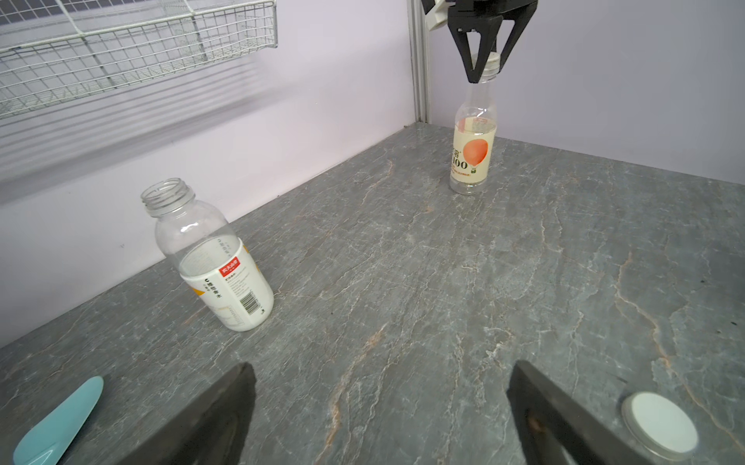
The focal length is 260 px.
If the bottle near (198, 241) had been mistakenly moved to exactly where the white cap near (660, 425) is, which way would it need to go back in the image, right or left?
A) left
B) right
A)
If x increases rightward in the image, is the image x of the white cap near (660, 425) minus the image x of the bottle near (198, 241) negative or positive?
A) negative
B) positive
B)
